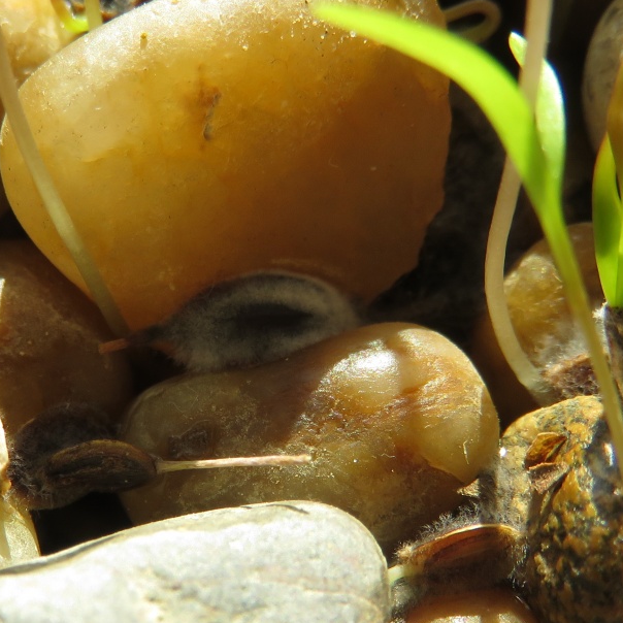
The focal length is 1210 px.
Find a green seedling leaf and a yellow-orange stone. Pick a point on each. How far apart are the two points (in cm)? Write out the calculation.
Green seedling leaf: pixel (474, 83), depth ≈ 2.9 cm
Yellow-orange stone: pixel (244, 128), depth ≈ 3.9 cm
Gap across the image ≈ 0.5 cm
Depth gap = 3.9 − 2.9 = 1.0 cm
Total distance = √(gap across the image² + depth gap²) = √(0.5² + 1.0²) = 1.1 cm
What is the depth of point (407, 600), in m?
0.04
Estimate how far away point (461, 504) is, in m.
0.04
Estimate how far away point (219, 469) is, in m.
0.04
